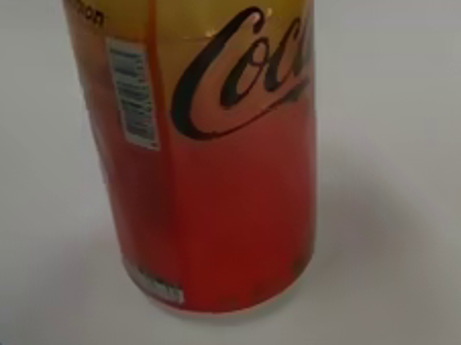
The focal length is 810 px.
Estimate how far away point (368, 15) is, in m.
0.408
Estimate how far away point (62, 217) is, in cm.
29.2
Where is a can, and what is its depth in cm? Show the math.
Pixel: (196, 101)
Endpoints: (84, 97), (312, 94)
Size in pixels = √((312 − 84)² + (97 − 94)²) = 228 px
Actual size ≈ 6.1 cm
Distance from the camera = focal length × actual size / size in pixels = 810 × 6.1 / 228 = 21.7 cm
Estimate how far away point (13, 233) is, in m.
0.284
